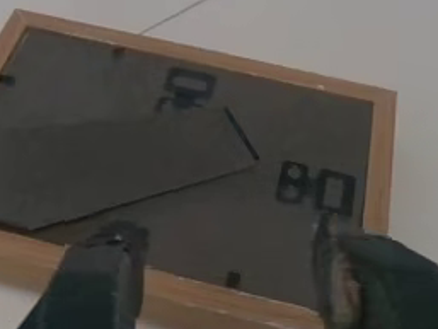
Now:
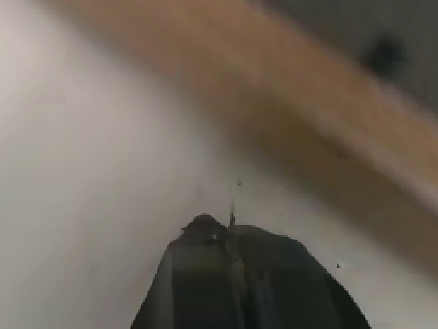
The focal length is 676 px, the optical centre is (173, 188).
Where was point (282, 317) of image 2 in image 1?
on the gripper
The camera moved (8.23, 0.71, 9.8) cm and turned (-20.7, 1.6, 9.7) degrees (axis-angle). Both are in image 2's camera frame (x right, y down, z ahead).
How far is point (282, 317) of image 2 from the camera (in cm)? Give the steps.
Match in image 1: it moves with the camera, so can't triangulate
Estimated depth ~ 6.8 cm
